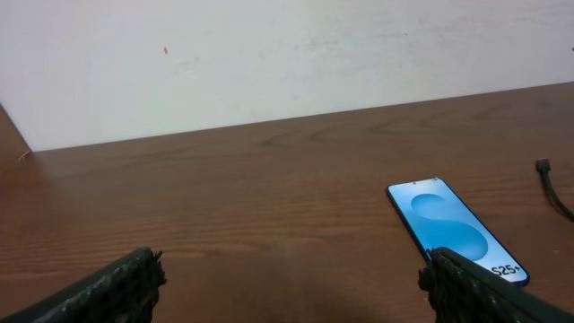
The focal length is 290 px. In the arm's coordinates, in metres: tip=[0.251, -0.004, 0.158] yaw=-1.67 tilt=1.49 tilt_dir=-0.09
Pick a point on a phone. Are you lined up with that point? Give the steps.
Phone: at (443, 224)
Going straight down, the gripper lands: below the picture
Offset right in the picture: about 0.149 m
Offset up in the picture: about 0.167 m
Picture right, in the arm's axes = (cos(yaw), sin(yaw)) = (cos(-1.67), sin(-1.67)) = (-0.099, -0.995)
Picture up, in the arm's axes = (-sin(yaw), cos(yaw)) = (0.995, -0.099)
Move = offset right * picture right + offset up * picture up = 0.149 * (-0.099, -0.995) + 0.167 * (0.995, -0.099) = (0.151, -0.165) m
Goal = tip + move = (0.251, -0.004) + (0.151, -0.165) = (0.402, -0.169) m
Distance to move = sqrt(0.151^2 + (-0.165)^2) = 0.224 m
Lined up (within 0.02 m)? 0.224 >= 0.02, so no
